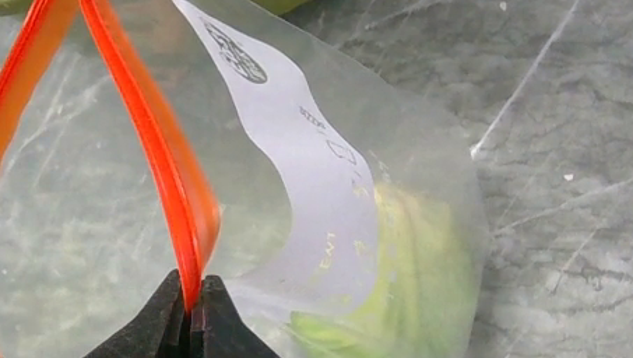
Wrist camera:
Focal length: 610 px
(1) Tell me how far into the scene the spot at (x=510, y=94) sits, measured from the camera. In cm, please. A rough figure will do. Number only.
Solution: 37
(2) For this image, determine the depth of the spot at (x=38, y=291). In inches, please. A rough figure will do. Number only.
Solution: 16
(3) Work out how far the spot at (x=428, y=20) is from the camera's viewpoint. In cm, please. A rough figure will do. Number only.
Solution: 39
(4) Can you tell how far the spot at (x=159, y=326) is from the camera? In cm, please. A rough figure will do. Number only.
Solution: 11
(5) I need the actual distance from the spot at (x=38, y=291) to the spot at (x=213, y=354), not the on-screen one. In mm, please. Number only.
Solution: 378
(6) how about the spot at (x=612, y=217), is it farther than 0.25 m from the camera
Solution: yes
